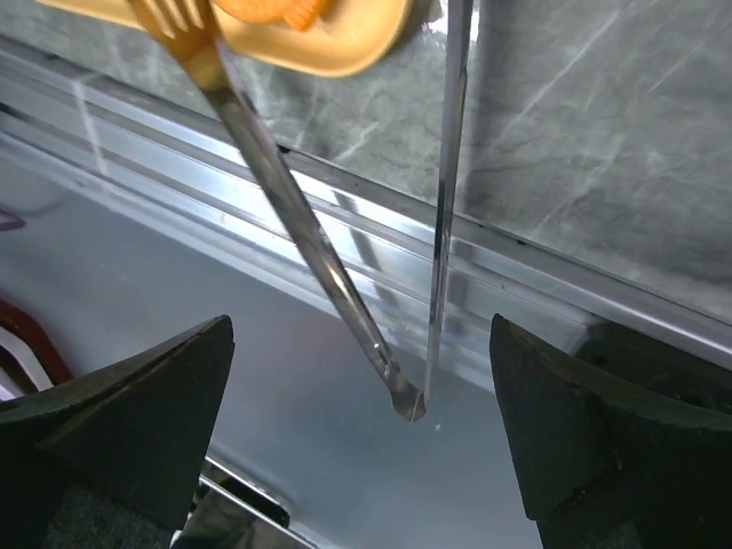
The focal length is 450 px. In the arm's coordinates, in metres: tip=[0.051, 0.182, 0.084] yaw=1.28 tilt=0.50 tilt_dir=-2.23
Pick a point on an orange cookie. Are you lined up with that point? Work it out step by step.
Orange cookie: at (299, 22)
Going straight down, the gripper lands at: (437, 221)
Gap right in the picture ~ -0.054 m
Gap up in the picture ~ 0.076 m
Picture right, in the arm's axes = (cos(yaw), sin(yaw)) = (cos(1.28), sin(1.28)) = (0.287, 0.958)
Picture up, in the arm's axes = (-sin(yaw), cos(yaw)) = (-0.958, 0.287)
Move = gap right * picture right + gap up * picture up = -0.054 * (0.287, 0.958) + 0.076 * (-0.958, 0.287) = (-0.088, -0.030) m
Target = tip + move = (0.051, 0.182) + (-0.088, -0.030) = (-0.037, 0.152) m
Length of the move = sqrt((-0.088)**2 + (-0.030)**2) = 0.093 m
Lined up (within 0.02 m)? 0.093 >= 0.02, so no
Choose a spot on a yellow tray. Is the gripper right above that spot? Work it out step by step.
Yellow tray: at (357, 31)
Going straight down, the gripper lands at: (437, 221)
Gap right in the picture ~ -0.038 m
Gap up in the picture ~ 0.072 m
Picture right, in the arm's axes = (cos(yaw), sin(yaw)) = (cos(1.28), sin(1.28)) = (0.287, 0.958)
Picture up, in the arm's axes = (-sin(yaw), cos(yaw)) = (-0.958, 0.287)
Move = gap right * picture right + gap up * picture up = -0.038 * (0.287, 0.958) + 0.072 * (-0.958, 0.287) = (-0.080, -0.016) m
Target = tip + move = (0.051, 0.182) + (-0.080, -0.016) = (-0.029, 0.166) m
Length of the move = sqrt((-0.080)**2 + (-0.016)**2) = 0.082 m
Lined up (within 0.02 m)? 0.082 >= 0.02, so no
